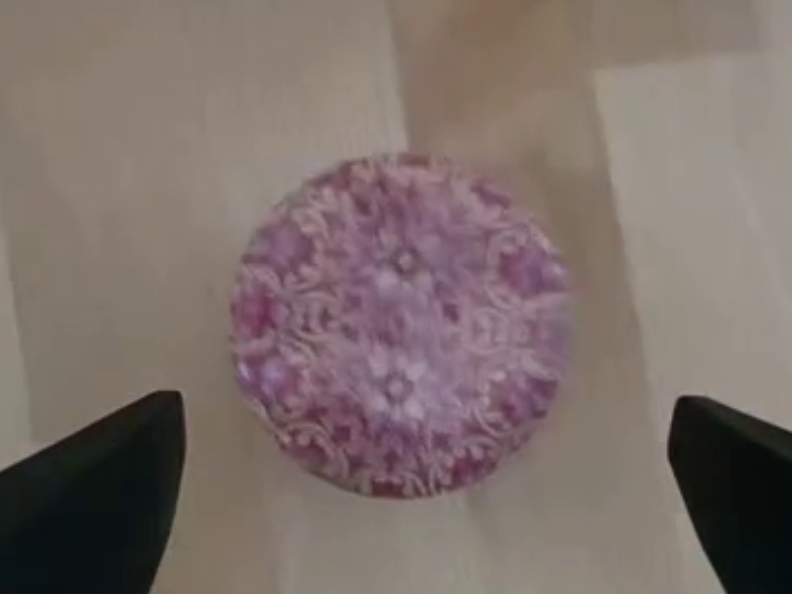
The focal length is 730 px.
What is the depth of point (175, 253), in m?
0.169
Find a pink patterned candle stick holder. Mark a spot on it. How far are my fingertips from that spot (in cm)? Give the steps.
Where the fingertips would meet: pixel (438, 431), depth ≈ 10.9 cm
Pink patterned candle stick holder: pixel (400, 327), depth ≈ 13.2 cm
Ahead = object depth - fingertip depth = 13.2 - 10.9 = 2.3 cm
Right of the fingertips ≈ -0.5 cm
Down from the fingertips ≈ -1.5 cm
Distance = √(ahead² + right² + down²) = √(2.3² + (-0.5)² + (-1.5)²) = 2.8 cm
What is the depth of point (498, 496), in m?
0.172
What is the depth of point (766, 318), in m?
0.183
